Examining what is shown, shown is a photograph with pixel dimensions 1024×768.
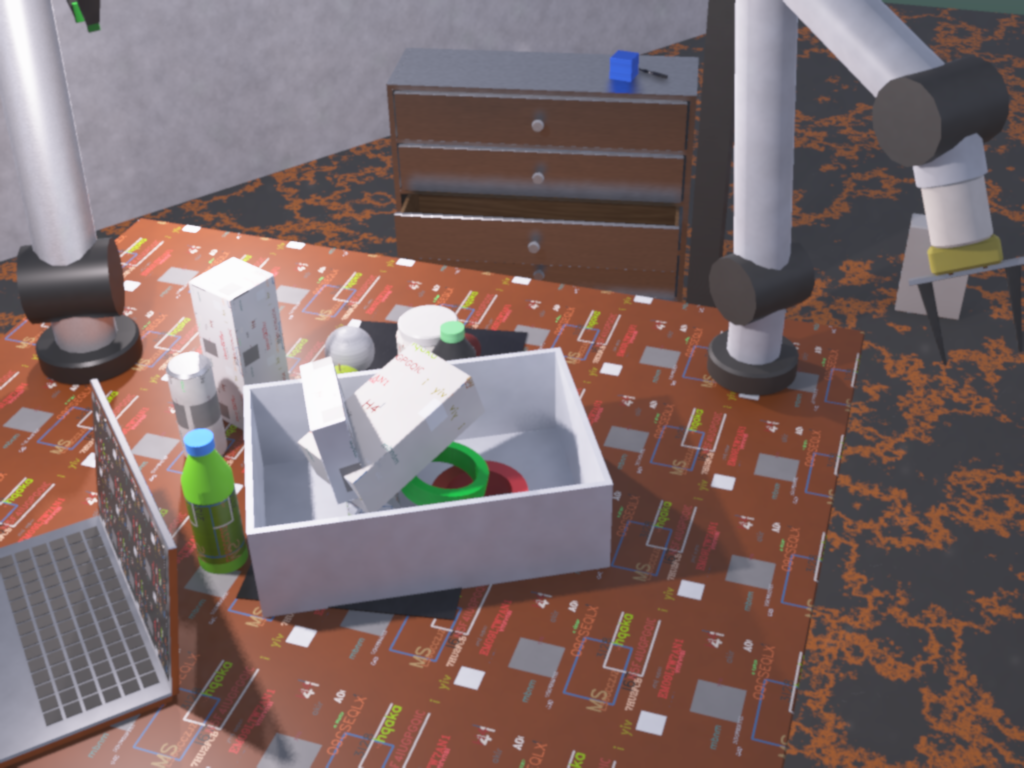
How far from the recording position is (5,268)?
372.1 centimetres

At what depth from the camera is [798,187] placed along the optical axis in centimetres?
404.4

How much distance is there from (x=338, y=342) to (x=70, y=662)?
1.804ft

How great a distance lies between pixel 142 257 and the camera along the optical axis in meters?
1.962

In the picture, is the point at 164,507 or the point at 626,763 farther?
the point at 164,507

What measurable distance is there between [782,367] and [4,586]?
3.188 feet

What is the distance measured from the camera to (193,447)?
130.2 cm

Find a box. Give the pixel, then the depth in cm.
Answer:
(239, 331), 150.5 cm

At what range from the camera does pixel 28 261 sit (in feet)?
5.312

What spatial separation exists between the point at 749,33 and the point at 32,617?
101.1cm

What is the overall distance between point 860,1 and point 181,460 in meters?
0.948

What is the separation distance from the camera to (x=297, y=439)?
5.006ft

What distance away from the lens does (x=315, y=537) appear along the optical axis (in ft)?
4.222

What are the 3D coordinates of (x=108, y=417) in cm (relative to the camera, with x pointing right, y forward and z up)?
(-42.0, 130.7, -3.5)

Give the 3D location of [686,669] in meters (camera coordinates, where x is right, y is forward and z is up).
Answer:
(0.176, 1.270, -0.289)

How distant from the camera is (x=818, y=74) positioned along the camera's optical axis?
4.789 meters

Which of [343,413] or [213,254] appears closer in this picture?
[343,413]

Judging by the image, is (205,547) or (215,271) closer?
(205,547)
